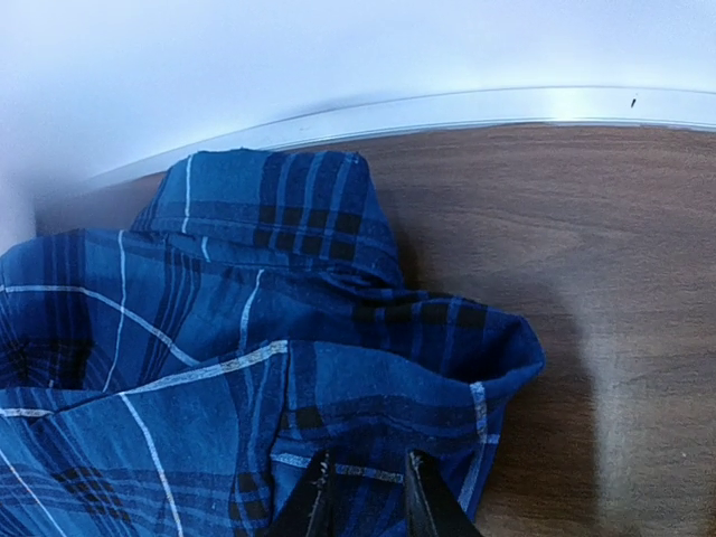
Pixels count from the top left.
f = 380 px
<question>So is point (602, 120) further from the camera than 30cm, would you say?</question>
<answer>No</answer>
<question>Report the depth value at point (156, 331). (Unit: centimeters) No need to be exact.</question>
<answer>Around 17cm.</answer>
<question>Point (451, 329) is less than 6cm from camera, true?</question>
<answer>No</answer>
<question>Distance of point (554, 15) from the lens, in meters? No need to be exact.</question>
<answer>About 0.11m.</answer>
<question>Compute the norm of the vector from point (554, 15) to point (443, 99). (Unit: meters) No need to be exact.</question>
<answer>About 0.07m apart.</answer>
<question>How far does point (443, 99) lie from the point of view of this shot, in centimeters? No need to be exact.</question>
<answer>The depth is 17cm.</answer>
